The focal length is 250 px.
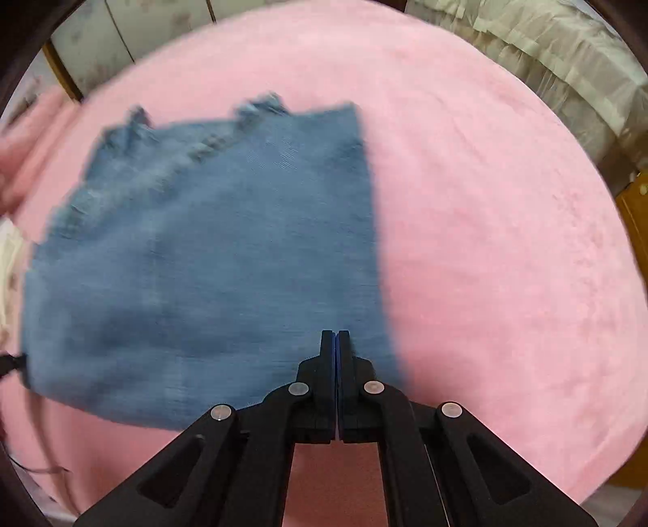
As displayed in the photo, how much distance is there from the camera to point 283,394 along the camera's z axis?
76mm

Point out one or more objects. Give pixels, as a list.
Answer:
- pale floral panel [121, 36]
